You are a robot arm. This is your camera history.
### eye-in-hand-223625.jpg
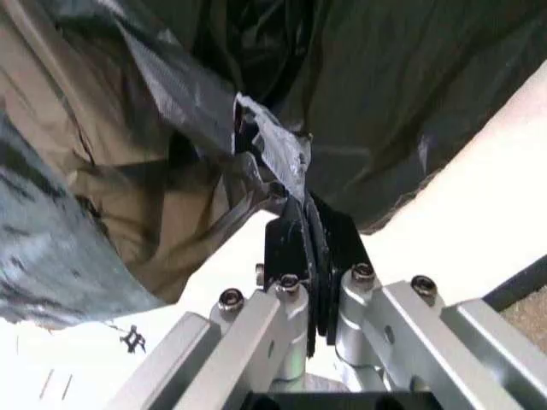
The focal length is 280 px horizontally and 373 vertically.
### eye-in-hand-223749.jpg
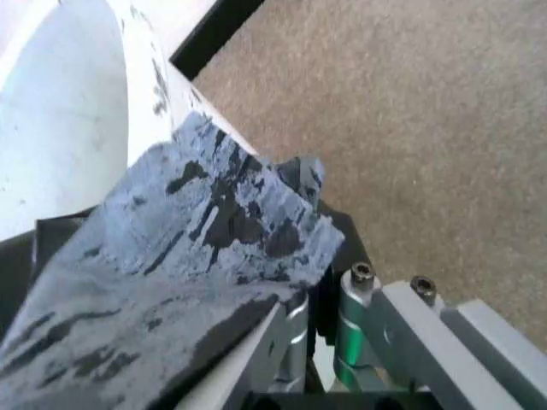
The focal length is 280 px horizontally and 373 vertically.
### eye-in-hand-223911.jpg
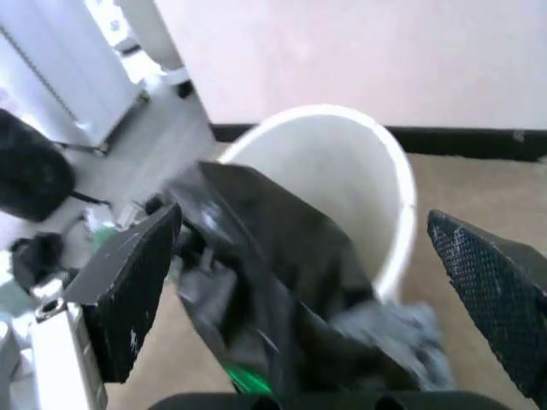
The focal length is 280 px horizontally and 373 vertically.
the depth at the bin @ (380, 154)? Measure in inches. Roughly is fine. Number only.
12
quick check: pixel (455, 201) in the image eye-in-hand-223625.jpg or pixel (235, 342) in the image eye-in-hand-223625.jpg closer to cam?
pixel (235, 342) in the image eye-in-hand-223625.jpg
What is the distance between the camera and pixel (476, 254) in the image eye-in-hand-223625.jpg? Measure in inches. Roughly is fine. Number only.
16
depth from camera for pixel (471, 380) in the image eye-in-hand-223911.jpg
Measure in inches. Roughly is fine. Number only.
15
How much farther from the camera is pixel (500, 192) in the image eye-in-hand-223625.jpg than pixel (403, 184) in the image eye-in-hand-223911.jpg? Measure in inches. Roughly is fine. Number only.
4
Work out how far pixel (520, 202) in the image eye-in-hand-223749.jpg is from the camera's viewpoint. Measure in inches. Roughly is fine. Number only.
9
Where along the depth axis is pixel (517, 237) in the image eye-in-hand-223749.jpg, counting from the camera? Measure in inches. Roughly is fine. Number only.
9
